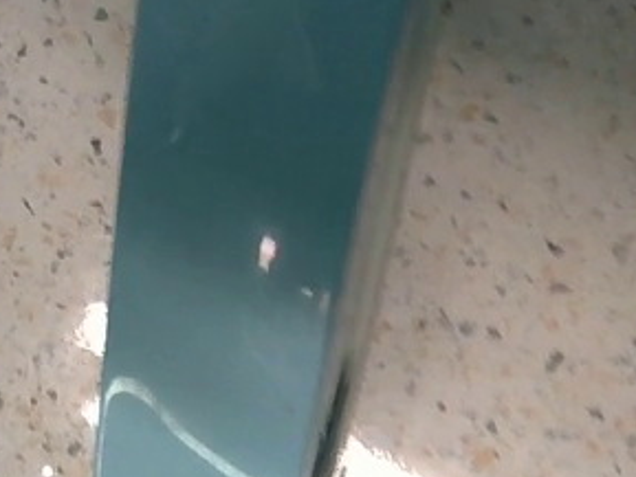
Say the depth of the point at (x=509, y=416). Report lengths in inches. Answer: Around 6.8 inches.
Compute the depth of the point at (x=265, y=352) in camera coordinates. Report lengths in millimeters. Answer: Its depth is about 117 millimeters.
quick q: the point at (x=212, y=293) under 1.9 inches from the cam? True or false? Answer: False
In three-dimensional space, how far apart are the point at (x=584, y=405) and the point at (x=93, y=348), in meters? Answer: It's about 0.100 meters.
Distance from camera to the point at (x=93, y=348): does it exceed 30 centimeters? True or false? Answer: False
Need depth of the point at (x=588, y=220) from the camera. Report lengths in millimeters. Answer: Maybe 163 millimeters.
